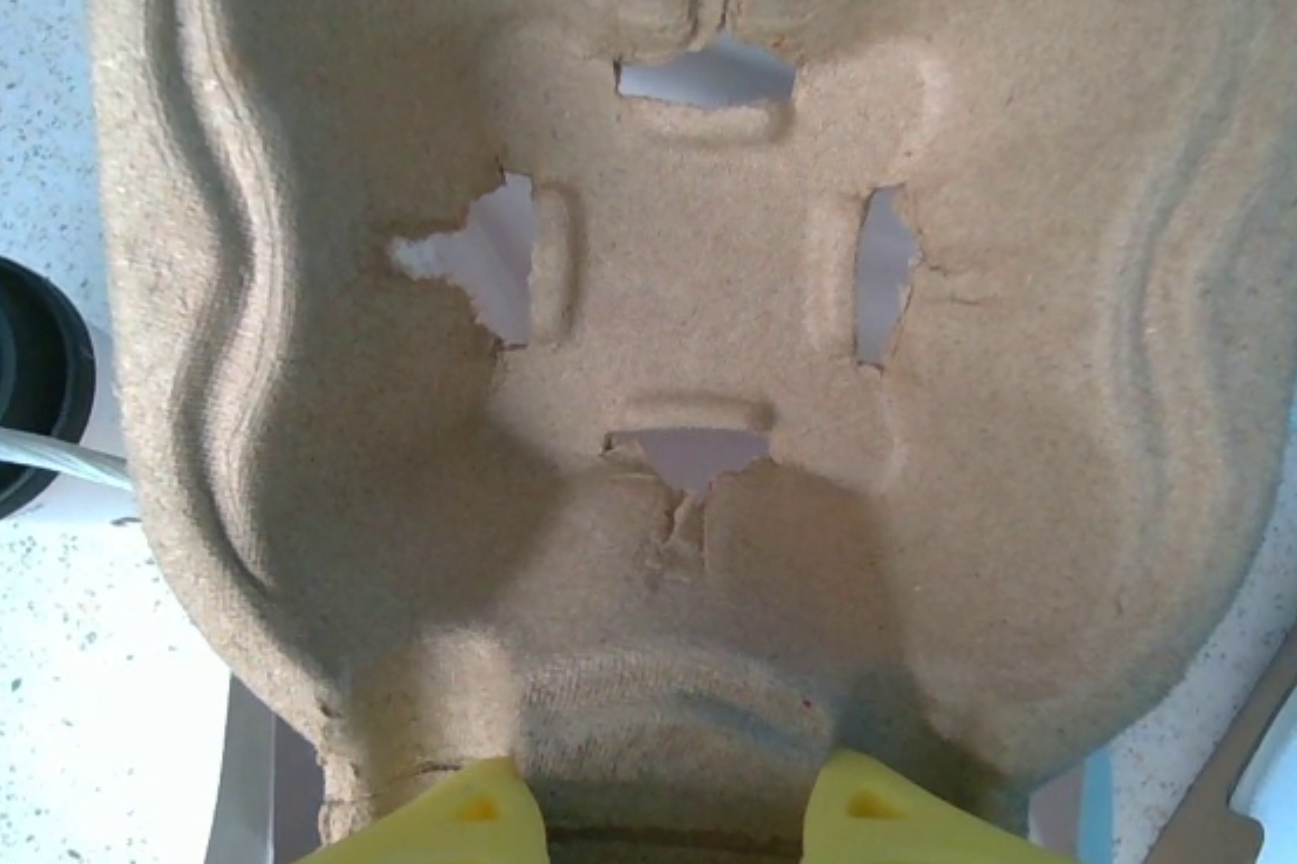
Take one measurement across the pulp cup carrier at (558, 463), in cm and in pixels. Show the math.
True span ≈ 10.5 cm
Edge pixels: (132, 463), (1281, 463)
Span in the image = 1281 − 132 = 1149 px
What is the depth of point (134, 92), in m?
0.08
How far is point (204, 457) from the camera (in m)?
0.09
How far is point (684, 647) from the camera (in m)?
0.09
